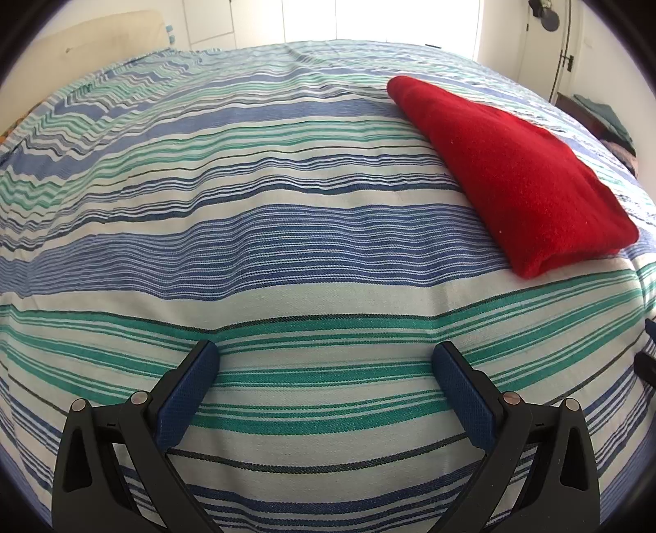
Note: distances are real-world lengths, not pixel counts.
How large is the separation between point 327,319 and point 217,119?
25.9cm

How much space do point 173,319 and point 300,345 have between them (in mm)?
61

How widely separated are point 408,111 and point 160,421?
276 mm

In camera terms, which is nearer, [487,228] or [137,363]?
[137,363]

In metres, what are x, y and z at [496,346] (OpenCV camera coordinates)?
(0.073, 0.033, 0.085)

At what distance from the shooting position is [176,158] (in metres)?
0.18

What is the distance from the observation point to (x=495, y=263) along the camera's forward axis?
11.1cm

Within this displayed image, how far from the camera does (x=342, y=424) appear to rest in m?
0.07

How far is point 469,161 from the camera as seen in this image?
0.13 m

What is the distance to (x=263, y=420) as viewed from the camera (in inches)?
2.95

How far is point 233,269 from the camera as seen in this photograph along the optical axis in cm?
11.3

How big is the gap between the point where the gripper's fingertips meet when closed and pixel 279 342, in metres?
0.04

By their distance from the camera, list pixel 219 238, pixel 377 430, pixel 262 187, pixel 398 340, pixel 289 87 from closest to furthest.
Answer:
pixel 377 430
pixel 398 340
pixel 219 238
pixel 262 187
pixel 289 87

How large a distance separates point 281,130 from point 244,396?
0.21 metres

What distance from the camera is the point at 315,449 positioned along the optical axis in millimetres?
67

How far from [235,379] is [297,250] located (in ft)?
0.21

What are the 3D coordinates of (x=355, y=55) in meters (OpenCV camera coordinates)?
(0.090, -0.622, 0.526)

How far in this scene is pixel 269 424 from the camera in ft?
0.24

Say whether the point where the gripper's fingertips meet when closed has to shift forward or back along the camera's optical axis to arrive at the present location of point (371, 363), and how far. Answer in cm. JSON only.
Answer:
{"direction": "back", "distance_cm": 4.3}

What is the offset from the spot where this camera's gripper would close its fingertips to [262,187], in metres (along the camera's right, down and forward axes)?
(-0.039, -0.087, 0.020)

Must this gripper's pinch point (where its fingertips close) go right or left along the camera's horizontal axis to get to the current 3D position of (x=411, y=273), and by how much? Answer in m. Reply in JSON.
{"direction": "right", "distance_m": 0.040}

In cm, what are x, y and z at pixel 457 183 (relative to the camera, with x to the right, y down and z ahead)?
(9.4, -6.1, 15.1)

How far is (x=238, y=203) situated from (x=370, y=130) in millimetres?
139

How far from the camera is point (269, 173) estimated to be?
16.0 centimetres

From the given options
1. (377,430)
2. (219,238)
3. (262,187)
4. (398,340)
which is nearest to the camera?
(377,430)

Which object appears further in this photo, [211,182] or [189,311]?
[211,182]

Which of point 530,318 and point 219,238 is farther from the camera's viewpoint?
point 219,238
